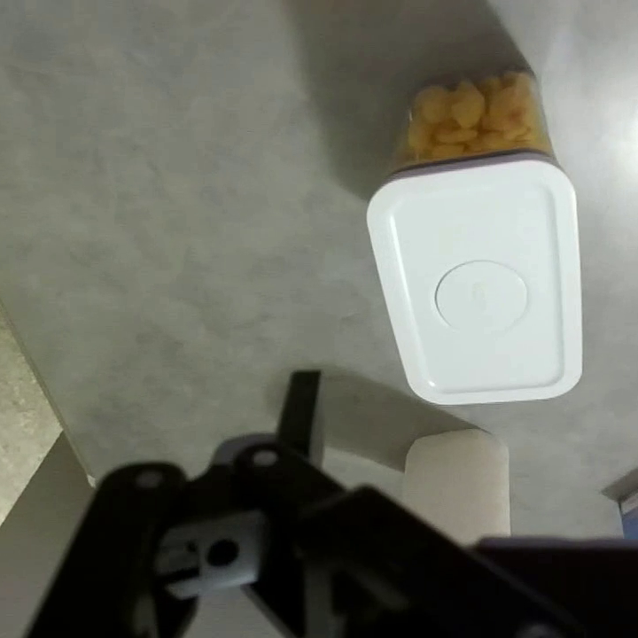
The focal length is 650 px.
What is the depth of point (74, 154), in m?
0.526
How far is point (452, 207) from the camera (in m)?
0.331
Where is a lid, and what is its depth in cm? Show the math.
Location: (474, 227)
Opposite edges: (384, 296), (578, 269)
Size in the image = √((578 - 384)² + (296 - 269)²) = 196 px
Physical size ≈ 10.7 cm
Distance = focal length × physical size / size in the image = 650 × 10.7 / 196 = 35.5 cm
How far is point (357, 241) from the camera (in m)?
0.545
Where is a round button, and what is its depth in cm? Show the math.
Location: (482, 289)
Opposite edges: (436, 296), (526, 296)
Size in the image = 526 - 436 = 90 px
Physical size ≈ 5.0 cm
Distance = focal length × physical size / size in the image = 650 × 5.0 / 90 = 36.1 cm
